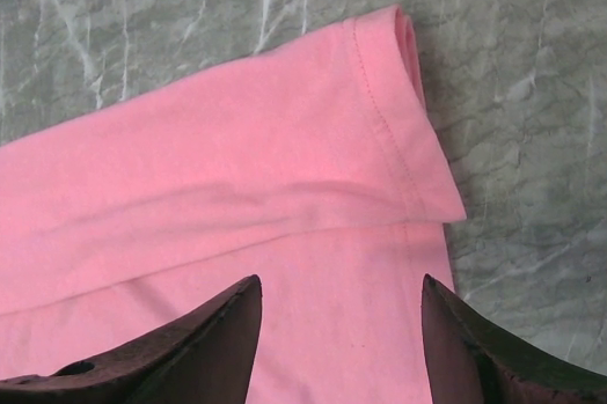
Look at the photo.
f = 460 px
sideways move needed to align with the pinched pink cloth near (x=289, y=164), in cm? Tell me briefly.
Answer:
It's 2.6 centimeters left.
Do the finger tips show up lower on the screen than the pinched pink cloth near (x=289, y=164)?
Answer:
Yes.
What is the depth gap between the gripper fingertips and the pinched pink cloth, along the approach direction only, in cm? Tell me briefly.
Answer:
7.6 centimeters.
